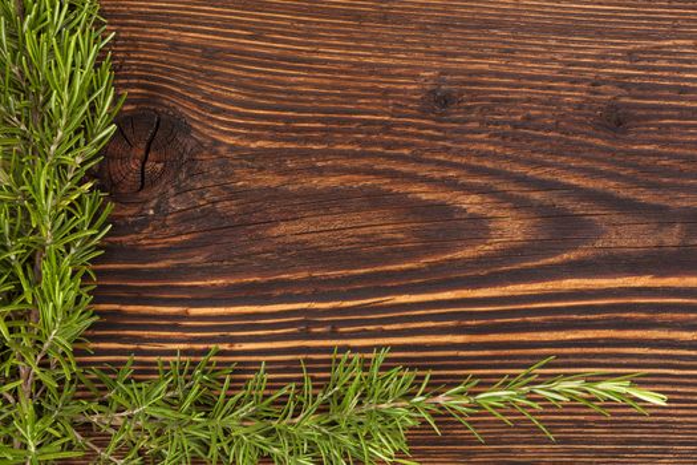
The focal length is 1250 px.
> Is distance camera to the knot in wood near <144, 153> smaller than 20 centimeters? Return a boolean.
False
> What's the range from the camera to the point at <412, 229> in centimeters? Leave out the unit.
48.0
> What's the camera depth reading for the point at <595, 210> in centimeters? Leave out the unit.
48.0
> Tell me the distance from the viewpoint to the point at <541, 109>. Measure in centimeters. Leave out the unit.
48.6
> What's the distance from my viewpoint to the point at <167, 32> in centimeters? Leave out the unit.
48.4
